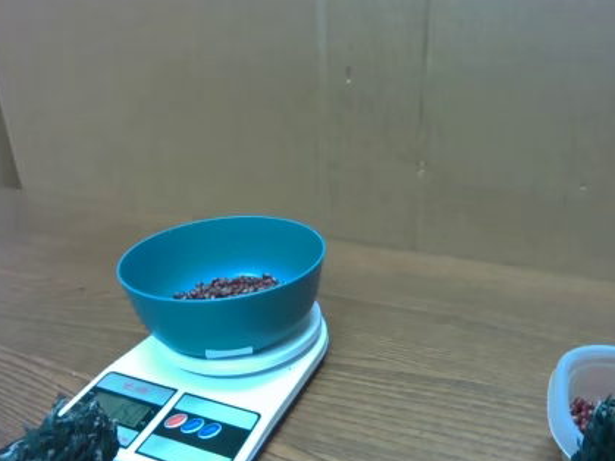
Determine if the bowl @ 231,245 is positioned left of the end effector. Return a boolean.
true
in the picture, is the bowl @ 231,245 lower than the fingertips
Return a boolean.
false
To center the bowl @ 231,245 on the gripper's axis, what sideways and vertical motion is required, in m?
0.123 metres to the left, then 0.115 metres down
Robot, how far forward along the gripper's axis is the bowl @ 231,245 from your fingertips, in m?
~0.363 metres
